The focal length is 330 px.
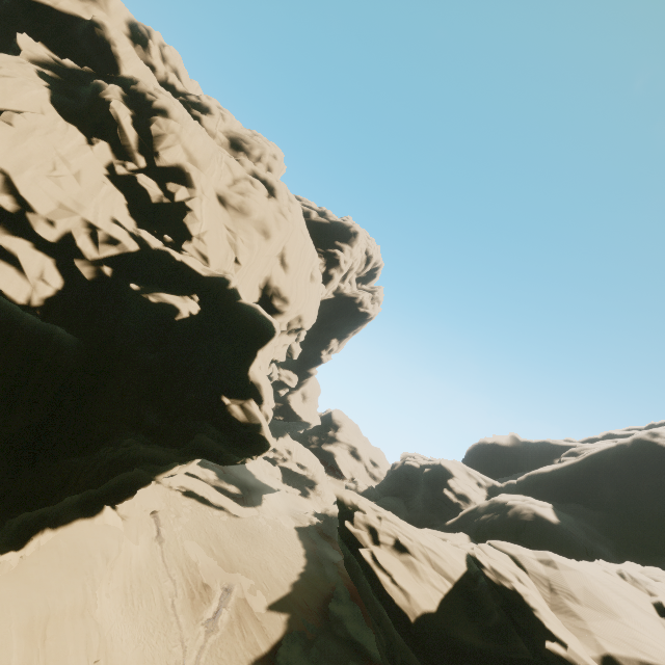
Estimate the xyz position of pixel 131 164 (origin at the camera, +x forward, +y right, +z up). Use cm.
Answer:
(1886, -1140, 952)

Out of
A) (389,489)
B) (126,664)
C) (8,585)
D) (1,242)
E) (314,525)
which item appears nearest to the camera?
(1,242)

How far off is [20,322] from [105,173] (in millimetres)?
8984

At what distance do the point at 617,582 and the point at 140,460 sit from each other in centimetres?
2472

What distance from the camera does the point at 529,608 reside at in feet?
44.1

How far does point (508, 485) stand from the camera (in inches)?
1996

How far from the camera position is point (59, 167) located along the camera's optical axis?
1480 cm

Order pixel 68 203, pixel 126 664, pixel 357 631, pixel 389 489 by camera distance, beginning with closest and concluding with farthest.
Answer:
pixel 68 203 < pixel 126 664 < pixel 357 631 < pixel 389 489

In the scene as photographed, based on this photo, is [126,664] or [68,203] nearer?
[68,203]

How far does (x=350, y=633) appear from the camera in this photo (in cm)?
3136

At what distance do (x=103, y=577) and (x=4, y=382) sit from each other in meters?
18.9

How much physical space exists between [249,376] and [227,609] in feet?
91.6

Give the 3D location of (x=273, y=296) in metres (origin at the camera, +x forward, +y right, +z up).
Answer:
(25.70, -4.54, 2.77)

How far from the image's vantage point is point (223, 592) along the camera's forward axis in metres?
31.1

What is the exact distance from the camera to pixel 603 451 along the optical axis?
45000mm

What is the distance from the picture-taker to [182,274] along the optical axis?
1509 cm

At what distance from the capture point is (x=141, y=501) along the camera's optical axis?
33750 millimetres

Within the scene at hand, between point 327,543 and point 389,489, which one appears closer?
point 327,543

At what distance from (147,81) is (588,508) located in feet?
208

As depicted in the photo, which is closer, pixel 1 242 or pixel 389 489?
pixel 1 242

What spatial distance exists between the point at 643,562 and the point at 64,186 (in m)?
54.9

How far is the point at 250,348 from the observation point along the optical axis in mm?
14328

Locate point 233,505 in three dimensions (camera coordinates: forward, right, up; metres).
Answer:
(42.97, -12.82, -22.36)
